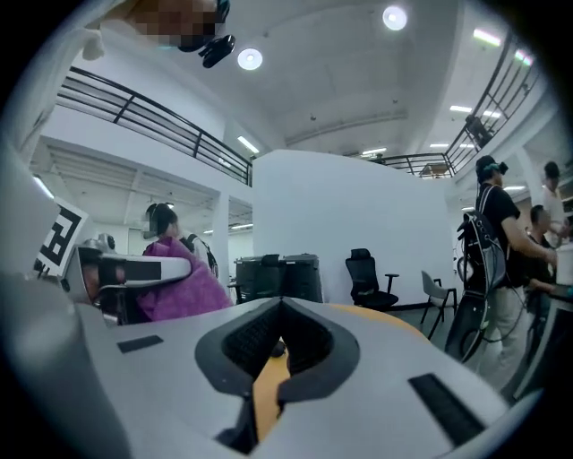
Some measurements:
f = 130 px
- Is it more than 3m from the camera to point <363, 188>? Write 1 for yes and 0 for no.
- 0
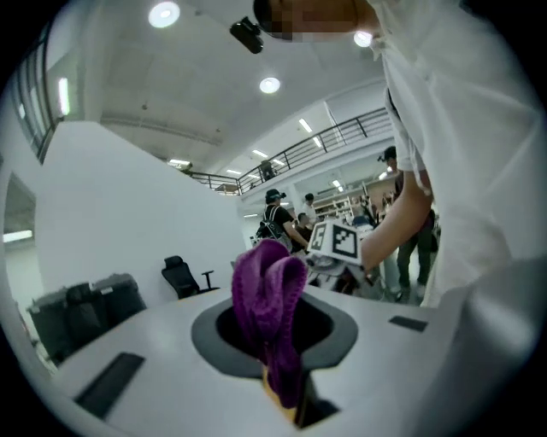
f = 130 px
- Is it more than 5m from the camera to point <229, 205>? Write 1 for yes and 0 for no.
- 0
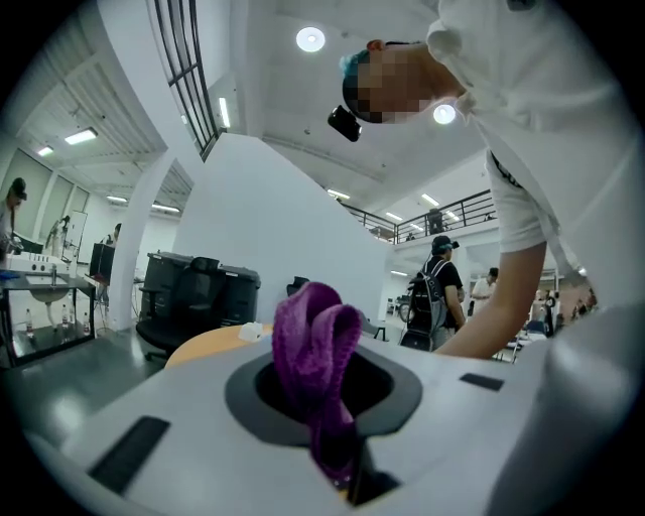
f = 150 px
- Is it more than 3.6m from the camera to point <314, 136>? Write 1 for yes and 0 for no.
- 1
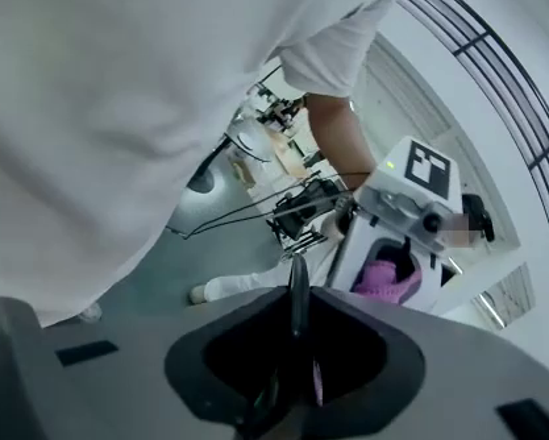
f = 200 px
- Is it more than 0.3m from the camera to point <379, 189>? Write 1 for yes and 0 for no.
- 0
